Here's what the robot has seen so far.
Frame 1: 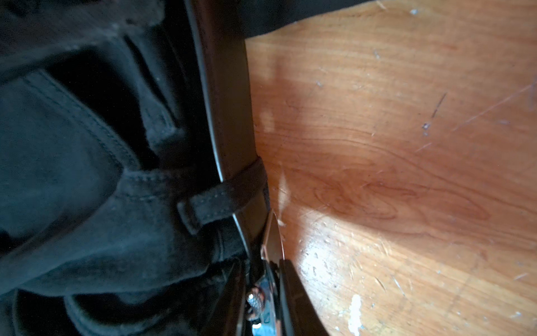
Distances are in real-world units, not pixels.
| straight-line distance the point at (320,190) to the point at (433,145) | 0.060 m |
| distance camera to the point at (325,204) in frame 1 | 0.117 m |
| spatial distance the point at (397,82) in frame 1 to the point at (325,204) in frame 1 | 0.072 m |
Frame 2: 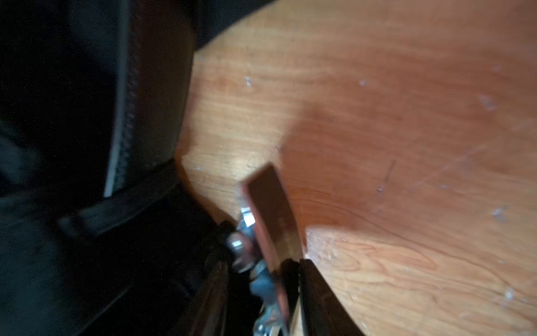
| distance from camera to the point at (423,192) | 0.093 m |
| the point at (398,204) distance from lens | 0.097 m |
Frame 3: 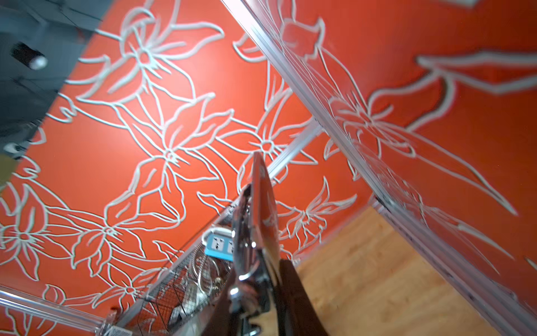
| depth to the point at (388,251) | 0.599 m |
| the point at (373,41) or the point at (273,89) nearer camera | the point at (373,41) |
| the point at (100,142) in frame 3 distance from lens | 0.540 m |
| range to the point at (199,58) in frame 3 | 0.500 m |
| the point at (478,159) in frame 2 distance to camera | 0.085 m |
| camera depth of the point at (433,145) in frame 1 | 0.094 m |
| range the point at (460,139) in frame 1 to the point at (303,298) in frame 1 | 0.101 m |
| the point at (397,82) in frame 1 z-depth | 0.096 m |
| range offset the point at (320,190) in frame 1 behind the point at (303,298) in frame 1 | 0.056 m |
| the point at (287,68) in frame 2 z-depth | 0.097 m |
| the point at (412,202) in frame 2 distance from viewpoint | 0.096 m |
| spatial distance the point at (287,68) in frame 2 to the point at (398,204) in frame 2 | 0.087 m |
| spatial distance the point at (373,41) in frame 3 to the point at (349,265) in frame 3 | 0.684 m |
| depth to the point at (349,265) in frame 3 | 0.663 m |
